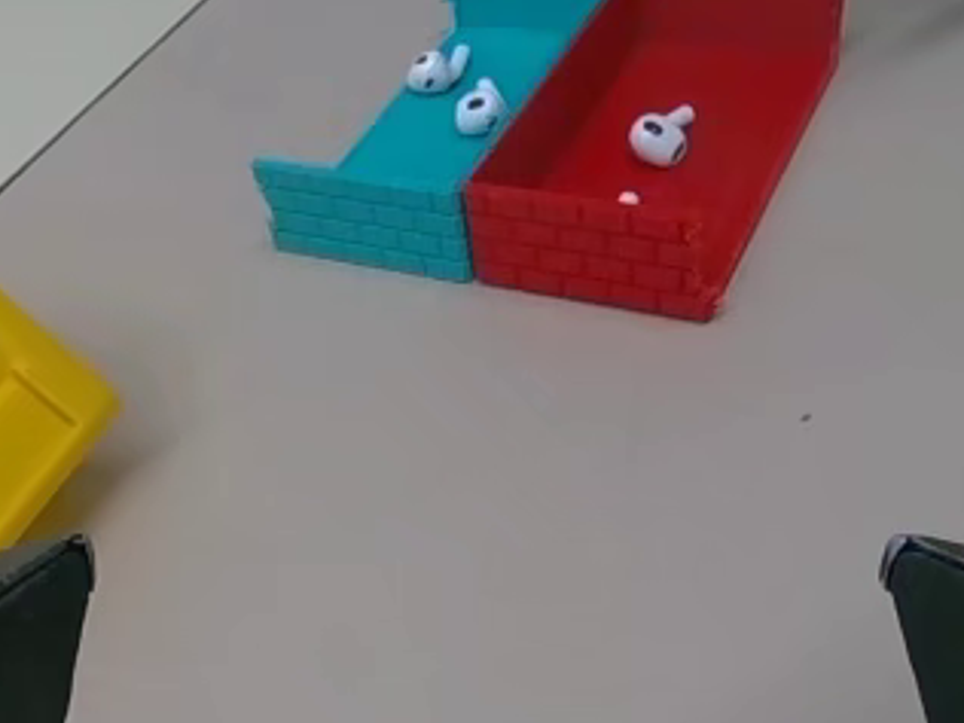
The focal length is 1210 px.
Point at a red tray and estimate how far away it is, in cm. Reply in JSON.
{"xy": [730, 41], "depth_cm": 41.0}
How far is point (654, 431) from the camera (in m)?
0.30
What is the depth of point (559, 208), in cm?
32.1
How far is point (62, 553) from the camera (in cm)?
9.5
